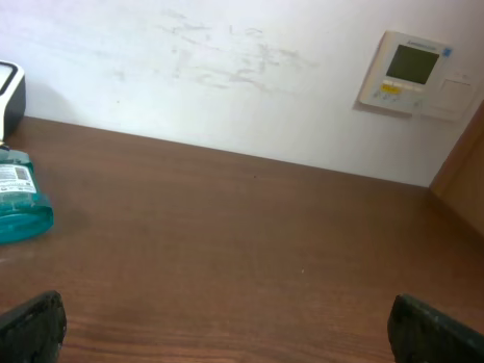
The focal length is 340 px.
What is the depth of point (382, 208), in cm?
58.8
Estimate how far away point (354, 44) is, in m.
0.57
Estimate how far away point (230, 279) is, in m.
0.35
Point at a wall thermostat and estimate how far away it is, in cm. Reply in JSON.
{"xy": [406, 87], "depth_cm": 61.9}
